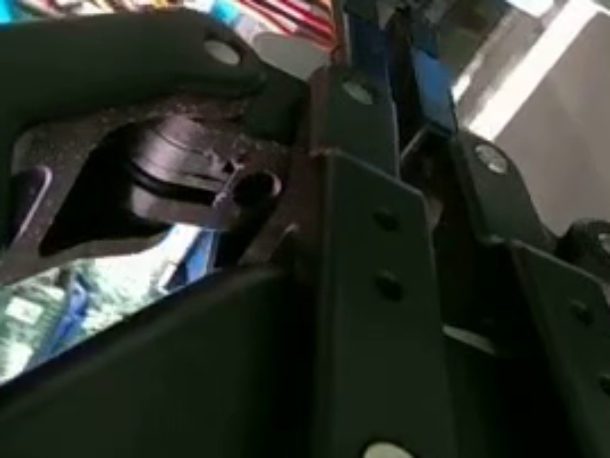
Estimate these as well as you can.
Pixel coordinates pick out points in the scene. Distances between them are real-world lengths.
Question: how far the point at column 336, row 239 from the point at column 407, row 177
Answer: 5.0 centimetres

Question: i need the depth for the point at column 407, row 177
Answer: 13.5 centimetres

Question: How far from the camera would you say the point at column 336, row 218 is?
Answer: 9.0 centimetres

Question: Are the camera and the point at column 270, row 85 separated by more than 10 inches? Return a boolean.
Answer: False

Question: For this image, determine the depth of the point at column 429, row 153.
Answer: 13.6 centimetres

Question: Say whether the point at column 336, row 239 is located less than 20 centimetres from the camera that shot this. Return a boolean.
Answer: True

